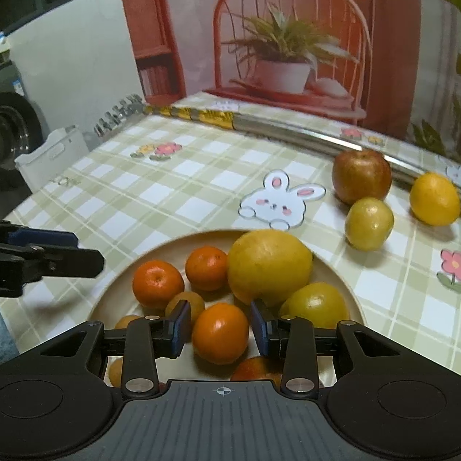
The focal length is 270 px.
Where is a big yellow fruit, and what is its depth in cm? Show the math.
Position in the image: (270, 263)
Edges: (228, 264), (311, 270)
Span in the image = sqrt((311 - 228)^2 + (270 - 264)^2) = 83 px
Physical span: about 5.6 cm
Depth = focal length * physical span / span in the image = 270 * 5.6 / 83 = 18.2 cm
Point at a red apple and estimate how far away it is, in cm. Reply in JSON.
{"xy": [361, 174], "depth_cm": 23.3}
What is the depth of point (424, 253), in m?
0.22
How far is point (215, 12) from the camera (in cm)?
52.6
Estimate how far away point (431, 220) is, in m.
0.22
